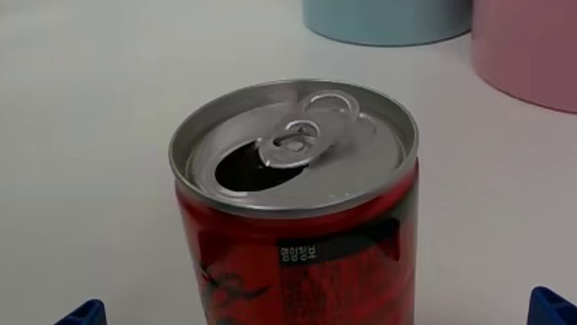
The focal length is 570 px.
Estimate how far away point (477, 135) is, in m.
0.311
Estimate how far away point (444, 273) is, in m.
0.224
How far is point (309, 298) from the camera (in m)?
0.111
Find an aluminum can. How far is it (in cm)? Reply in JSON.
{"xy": [299, 296], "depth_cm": 11.0}
